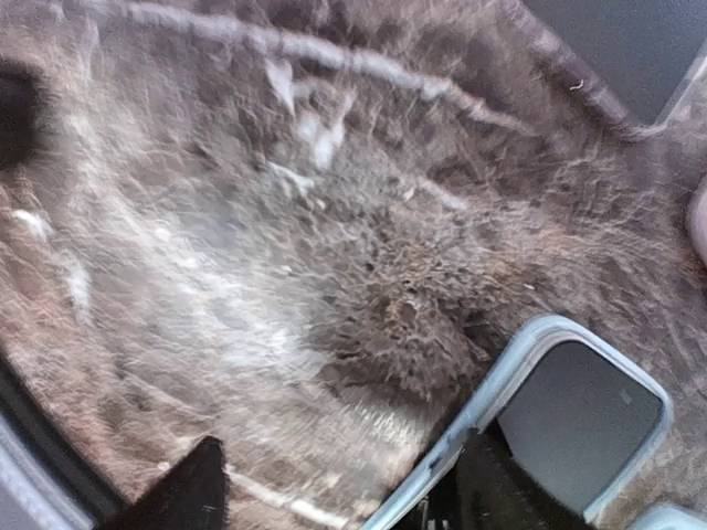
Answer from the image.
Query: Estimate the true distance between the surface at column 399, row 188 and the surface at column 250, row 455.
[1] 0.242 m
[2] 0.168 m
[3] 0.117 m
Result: [3] 0.117 m
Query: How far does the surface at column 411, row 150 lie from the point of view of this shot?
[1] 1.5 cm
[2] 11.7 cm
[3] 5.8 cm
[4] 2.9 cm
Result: [2] 11.7 cm
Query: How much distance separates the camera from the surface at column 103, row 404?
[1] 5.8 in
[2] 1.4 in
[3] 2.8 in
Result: [1] 5.8 in
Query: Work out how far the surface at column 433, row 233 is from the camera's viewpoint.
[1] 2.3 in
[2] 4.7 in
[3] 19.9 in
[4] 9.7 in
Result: [2] 4.7 in
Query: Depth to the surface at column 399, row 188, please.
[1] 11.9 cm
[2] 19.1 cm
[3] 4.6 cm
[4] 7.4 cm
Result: [1] 11.9 cm
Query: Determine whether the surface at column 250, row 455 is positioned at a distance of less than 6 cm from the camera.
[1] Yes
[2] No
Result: [2] No
